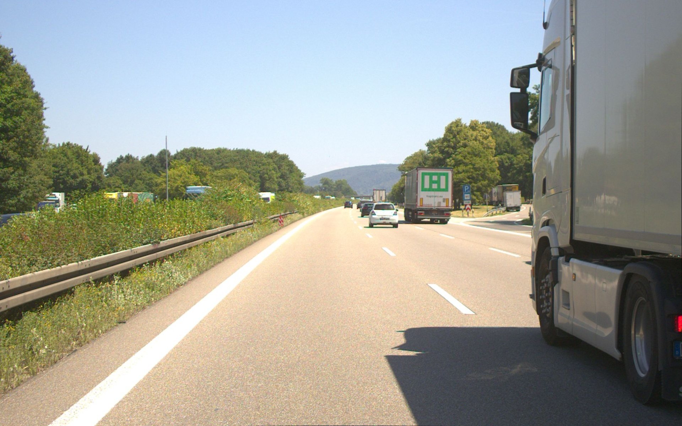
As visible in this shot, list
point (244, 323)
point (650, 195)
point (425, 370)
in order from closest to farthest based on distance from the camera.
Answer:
point (650, 195)
point (425, 370)
point (244, 323)

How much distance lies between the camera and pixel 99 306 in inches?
572

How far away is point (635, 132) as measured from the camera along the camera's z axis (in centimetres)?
928

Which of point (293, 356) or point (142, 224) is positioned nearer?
point (293, 356)

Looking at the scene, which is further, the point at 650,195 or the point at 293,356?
the point at 293,356

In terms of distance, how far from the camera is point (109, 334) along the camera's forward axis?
13.6 m

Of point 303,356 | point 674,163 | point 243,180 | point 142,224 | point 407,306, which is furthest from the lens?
point 243,180

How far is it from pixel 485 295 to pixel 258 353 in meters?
8.47

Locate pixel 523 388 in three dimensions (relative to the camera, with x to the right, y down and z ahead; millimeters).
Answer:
(1526, 1472, 10053)

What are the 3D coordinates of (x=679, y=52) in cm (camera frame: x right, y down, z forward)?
(227, -104, 812)

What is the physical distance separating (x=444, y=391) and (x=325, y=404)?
1200 millimetres

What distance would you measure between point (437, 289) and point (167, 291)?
4.82m

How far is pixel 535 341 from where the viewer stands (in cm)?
1334

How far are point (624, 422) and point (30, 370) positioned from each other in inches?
204

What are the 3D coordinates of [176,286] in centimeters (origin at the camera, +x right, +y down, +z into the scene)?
(-268, 128, 2012)

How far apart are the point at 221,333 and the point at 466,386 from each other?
4579mm

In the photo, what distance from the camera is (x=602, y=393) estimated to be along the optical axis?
9743mm

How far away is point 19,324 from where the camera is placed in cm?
1190

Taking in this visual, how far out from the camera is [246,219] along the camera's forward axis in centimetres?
4211

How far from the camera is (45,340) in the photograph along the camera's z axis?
1215 centimetres

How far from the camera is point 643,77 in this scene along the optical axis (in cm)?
899

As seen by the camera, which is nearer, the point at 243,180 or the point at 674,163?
the point at 674,163

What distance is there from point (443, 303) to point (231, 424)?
33.1 feet
